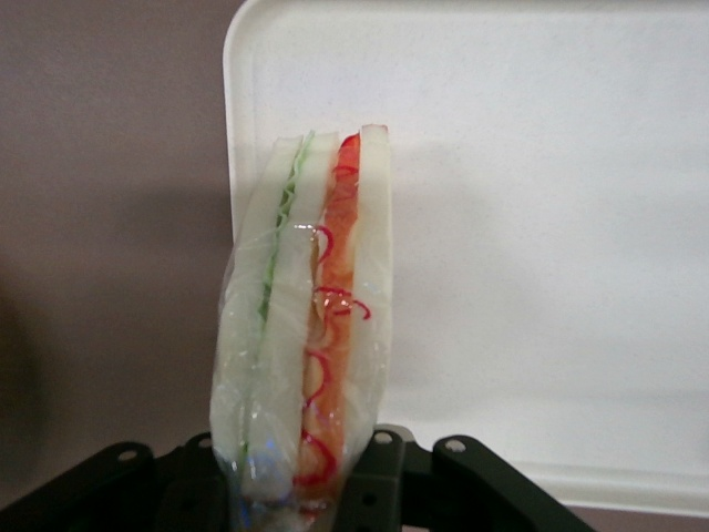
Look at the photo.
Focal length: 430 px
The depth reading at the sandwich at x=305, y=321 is 5 in.
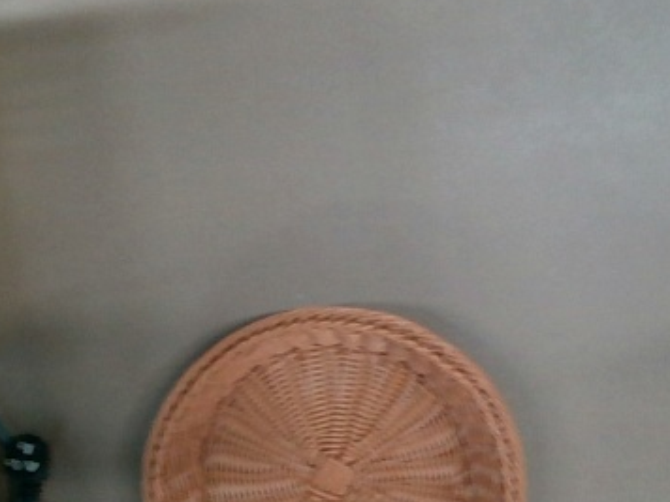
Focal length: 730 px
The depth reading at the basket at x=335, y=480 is 23 in.
